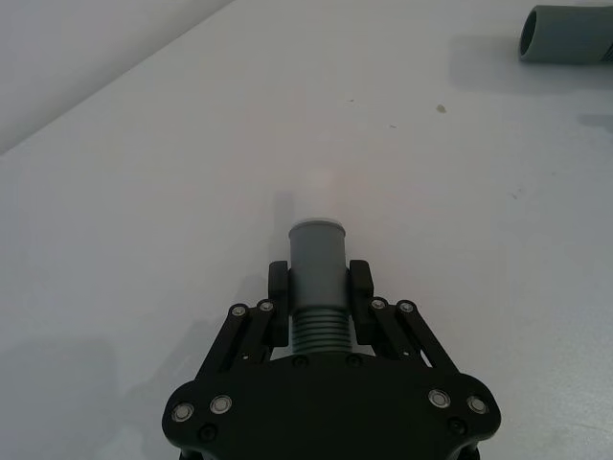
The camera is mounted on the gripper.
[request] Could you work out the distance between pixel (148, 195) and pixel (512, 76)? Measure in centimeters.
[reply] Around 22 centimeters, point to point.
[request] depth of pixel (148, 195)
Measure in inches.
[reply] The depth is 8 inches.
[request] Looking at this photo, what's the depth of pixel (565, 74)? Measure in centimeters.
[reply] Close to 23 centimeters.
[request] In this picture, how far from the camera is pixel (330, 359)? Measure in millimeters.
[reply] The depth is 102 millimeters.
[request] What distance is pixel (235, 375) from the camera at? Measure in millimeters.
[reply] It's 98 millimeters away.
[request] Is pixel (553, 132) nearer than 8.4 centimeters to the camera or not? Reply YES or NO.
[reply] NO
